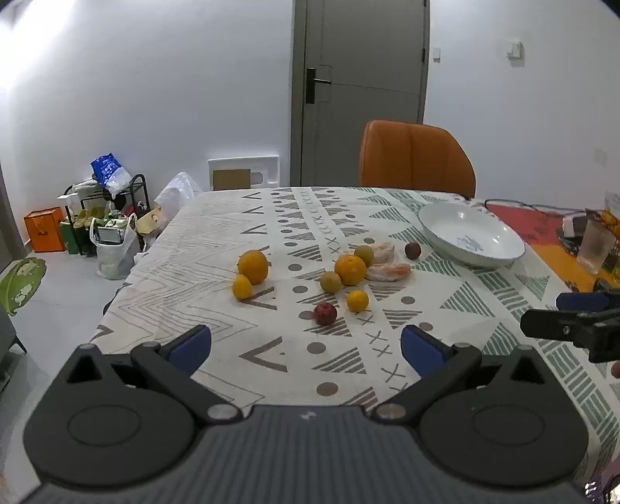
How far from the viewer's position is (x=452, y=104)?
4.423 ft

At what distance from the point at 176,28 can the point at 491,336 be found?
2058 mm

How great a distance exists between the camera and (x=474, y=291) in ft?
1.146

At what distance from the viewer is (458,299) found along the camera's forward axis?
0.338 meters

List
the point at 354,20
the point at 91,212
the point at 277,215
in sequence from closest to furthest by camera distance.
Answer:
the point at 277,215 < the point at 354,20 < the point at 91,212

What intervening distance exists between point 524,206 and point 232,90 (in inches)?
64.47

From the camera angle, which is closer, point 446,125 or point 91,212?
point 446,125

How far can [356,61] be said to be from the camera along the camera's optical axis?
1475 mm

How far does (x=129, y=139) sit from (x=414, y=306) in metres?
1.996

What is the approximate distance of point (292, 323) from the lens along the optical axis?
29.9 centimetres

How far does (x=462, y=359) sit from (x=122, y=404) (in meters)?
0.098

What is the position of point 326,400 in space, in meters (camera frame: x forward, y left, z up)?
(0.221, -0.016, -0.119)

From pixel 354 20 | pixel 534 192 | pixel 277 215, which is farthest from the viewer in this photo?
pixel 354 20

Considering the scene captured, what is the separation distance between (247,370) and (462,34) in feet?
5.999

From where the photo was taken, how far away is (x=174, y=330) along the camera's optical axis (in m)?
0.278

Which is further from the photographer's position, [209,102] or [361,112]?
[361,112]

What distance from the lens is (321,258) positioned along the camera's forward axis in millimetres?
408

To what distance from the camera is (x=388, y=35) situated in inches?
54.35

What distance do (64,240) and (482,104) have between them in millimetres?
2877

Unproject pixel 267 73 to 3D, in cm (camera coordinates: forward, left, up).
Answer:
(147.5, 24.4, 112.0)

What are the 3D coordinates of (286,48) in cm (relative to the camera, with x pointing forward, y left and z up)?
(139.7, 12.6, 126.7)

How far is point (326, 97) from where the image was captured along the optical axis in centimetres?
159.0
